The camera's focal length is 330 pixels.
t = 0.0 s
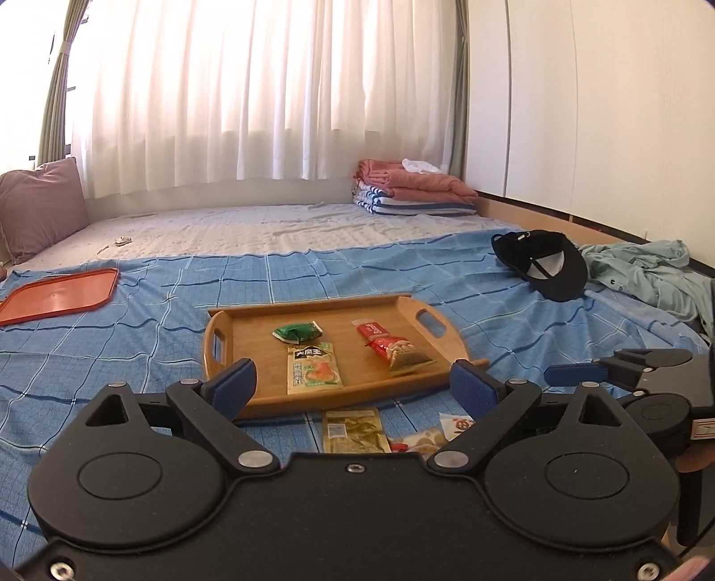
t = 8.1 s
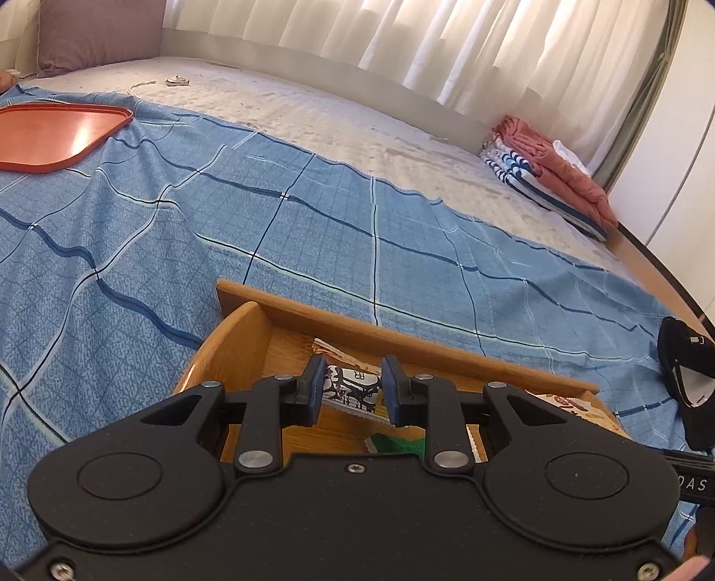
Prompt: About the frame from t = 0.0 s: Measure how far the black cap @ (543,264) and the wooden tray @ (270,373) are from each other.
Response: About 79.6 cm apart.

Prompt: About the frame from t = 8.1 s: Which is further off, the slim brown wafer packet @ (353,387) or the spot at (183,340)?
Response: The spot at (183,340) is deeper.

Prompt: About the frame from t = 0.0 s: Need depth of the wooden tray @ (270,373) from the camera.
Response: Depth: 41.1 cm.

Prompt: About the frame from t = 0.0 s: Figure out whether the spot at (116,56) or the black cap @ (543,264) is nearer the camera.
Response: It's the black cap @ (543,264).

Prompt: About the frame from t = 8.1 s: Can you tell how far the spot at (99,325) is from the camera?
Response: 15.2 cm, roughly.

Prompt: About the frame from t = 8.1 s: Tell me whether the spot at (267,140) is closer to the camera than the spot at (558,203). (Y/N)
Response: Y

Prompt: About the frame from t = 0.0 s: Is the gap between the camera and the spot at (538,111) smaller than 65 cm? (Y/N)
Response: N

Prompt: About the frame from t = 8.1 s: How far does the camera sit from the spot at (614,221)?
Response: Approximately 103.6 cm.

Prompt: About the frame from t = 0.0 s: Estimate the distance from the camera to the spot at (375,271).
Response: Somewhere near 79.7 cm.

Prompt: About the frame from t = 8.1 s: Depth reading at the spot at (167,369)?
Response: The camera is 15.7 cm from the spot at (167,369).

